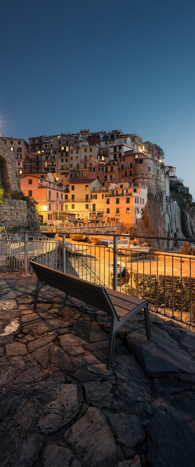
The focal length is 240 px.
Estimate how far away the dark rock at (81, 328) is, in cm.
368.9
